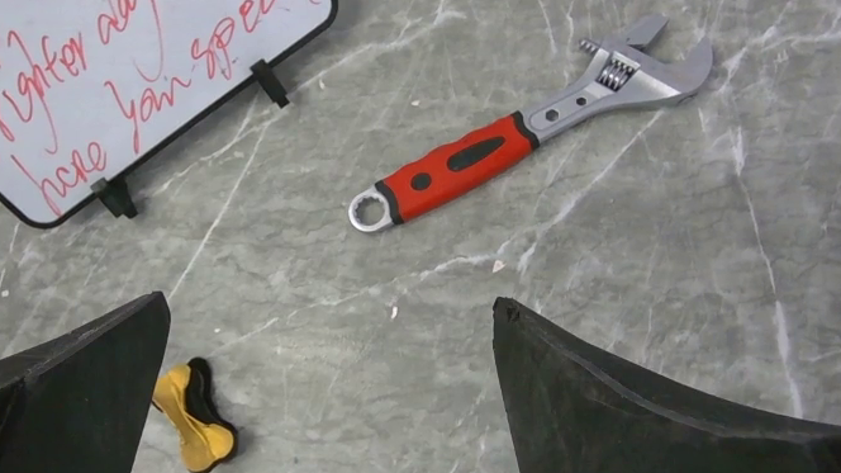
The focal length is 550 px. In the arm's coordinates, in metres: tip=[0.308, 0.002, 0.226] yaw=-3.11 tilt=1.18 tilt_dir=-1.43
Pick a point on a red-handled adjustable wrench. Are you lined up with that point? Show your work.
Red-handled adjustable wrench: pixel (627, 81)
Going straight down, the gripper lands at: (432, 364)
Error right in the picture ≈ 0.136 m
Error up in the picture ≈ 0.174 m
Picture right, in the arm's axes = (cos(yaw), sin(yaw)) = (cos(-3.11), sin(-3.11)) = (-1.000, -0.032)
Picture up, in the arm's axes = (-sin(yaw), cos(yaw)) = (0.032, -1.000)
Move = error right * picture right + error up * picture up = 0.136 * (-1.000, -0.032) + 0.174 * (0.032, -1.000) = (-0.130, -0.178) m
New position = tip + move = (0.308, 0.002) + (-0.130, -0.178) = (0.178, -0.176) m
Distance to move = sqrt((-0.130)^2 + (-0.178)^2) = 0.220 m
Lined up (within 0.02 m)? 0.220 >= 0.02, so no
